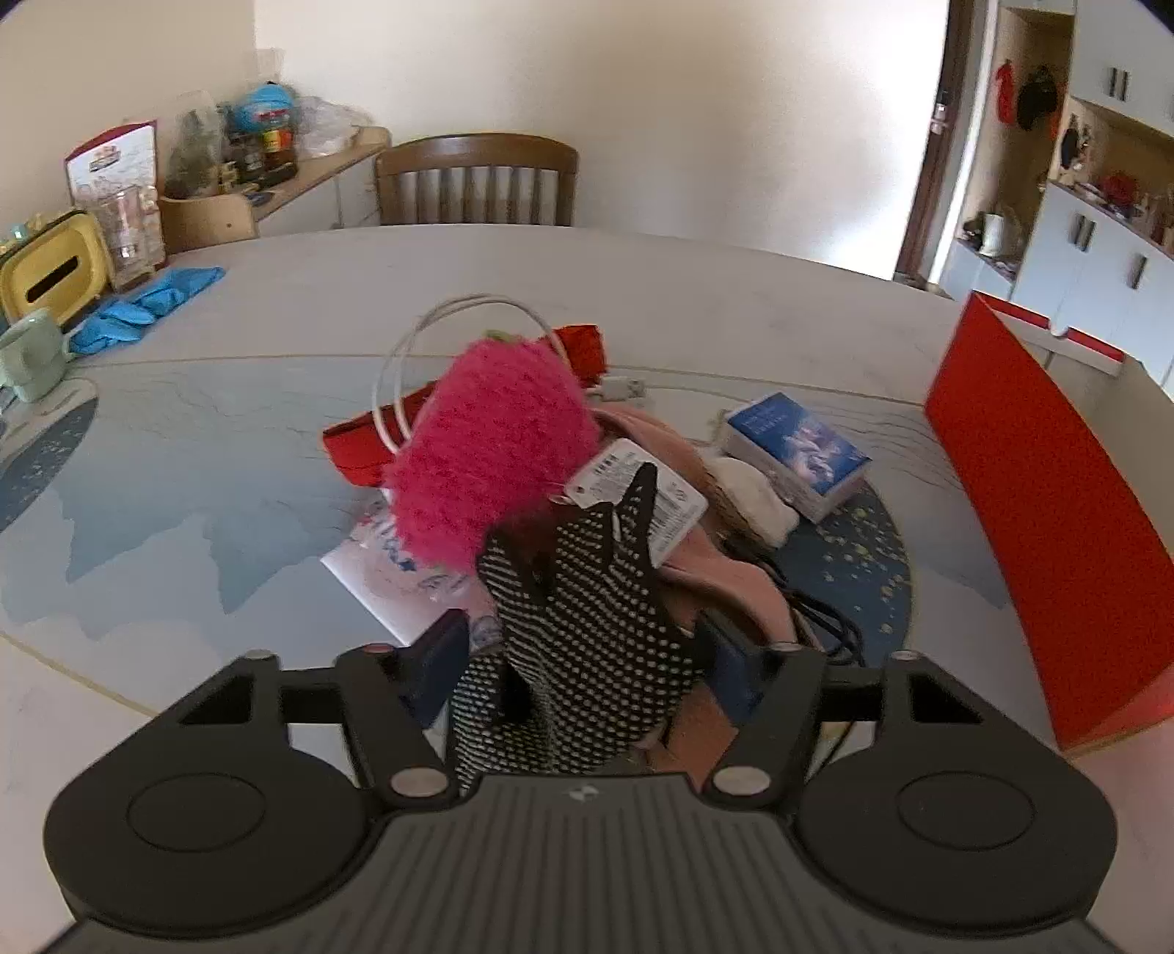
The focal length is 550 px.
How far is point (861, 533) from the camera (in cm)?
28.3
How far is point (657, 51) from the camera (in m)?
0.91
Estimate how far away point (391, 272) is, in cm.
50.7
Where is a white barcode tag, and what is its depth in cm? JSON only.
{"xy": [605, 478], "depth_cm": 21.0}
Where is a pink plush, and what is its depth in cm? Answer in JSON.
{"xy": [503, 432], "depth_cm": 19.4}
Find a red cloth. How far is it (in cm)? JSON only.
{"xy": [352, 445], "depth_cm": 25.7}
